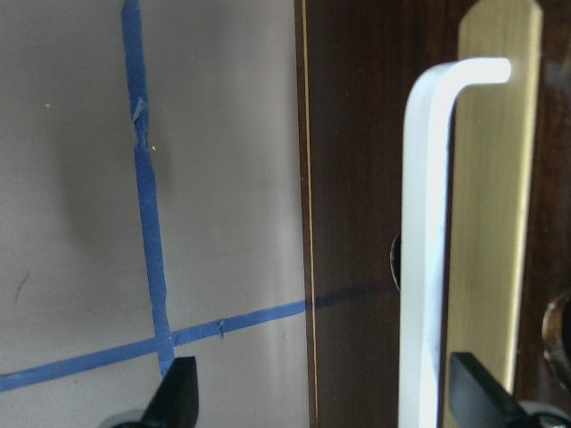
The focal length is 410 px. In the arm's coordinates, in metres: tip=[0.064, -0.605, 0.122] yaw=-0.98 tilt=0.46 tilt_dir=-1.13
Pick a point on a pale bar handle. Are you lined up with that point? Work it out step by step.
Pale bar handle: at (424, 250)
Where the gripper would land: (221, 273)
Gap right in the image ≈ 0.021 m
Gap up in the image ≈ 0.050 m
Image right, in the arm's axes = (cos(yaw), sin(yaw)) = (cos(-0.98), sin(-0.98)) = (0.557, -0.830)
Image up, in the arm's axes = (-sin(yaw), cos(yaw)) = (0.830, 0.557)
Move = gap right × image right + gap up × image up = 0.021 × (0.557, -0.830) + 0.050 × (0.830, 0.557) = (0.053, 0.010) m
Target = tip + move = (0.064, -0.605) + (0.053, 0.010) = (0.117, -0.595) m
Distance to move = √(0.053² + 0.010²) = 0.054 m
Lined up (within 0.02 m)? 0.054 ≥ 0.02, so no
